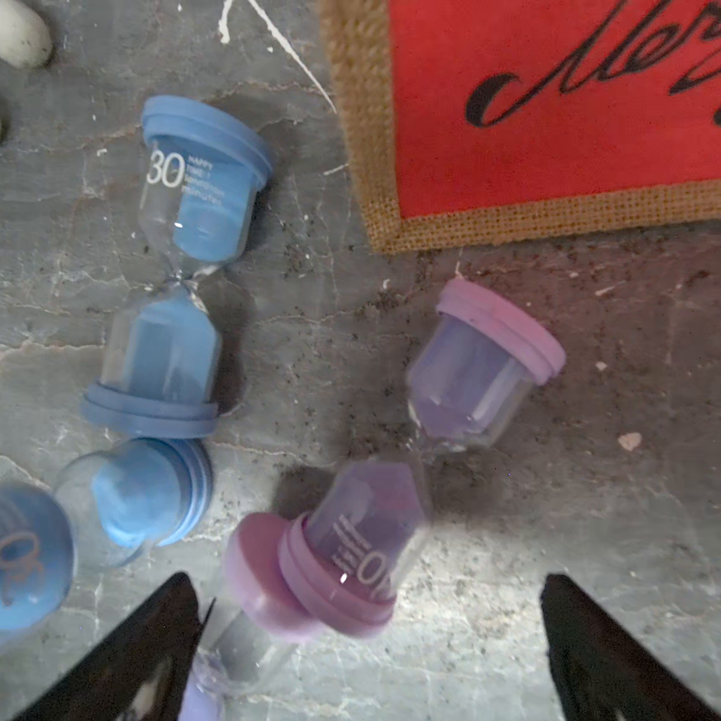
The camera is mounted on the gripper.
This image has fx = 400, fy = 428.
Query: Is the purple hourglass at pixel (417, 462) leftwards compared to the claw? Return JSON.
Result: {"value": false}
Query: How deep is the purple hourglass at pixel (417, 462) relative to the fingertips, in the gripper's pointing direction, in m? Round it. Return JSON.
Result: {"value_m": 0.06}
